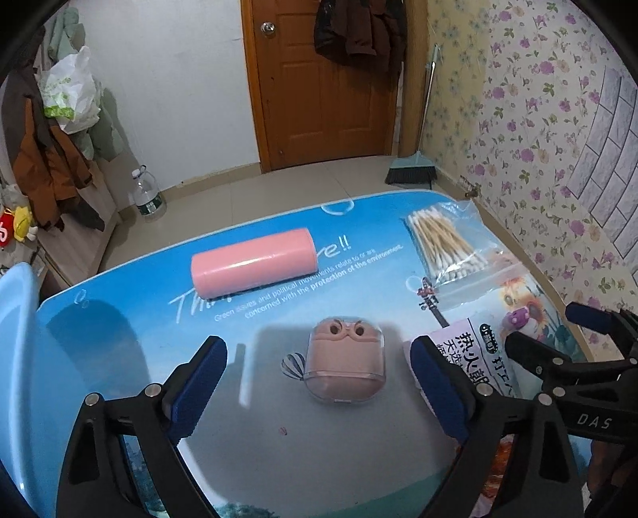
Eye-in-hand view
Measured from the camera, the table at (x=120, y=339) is 0.143 m away.
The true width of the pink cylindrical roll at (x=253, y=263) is 0.033 m.
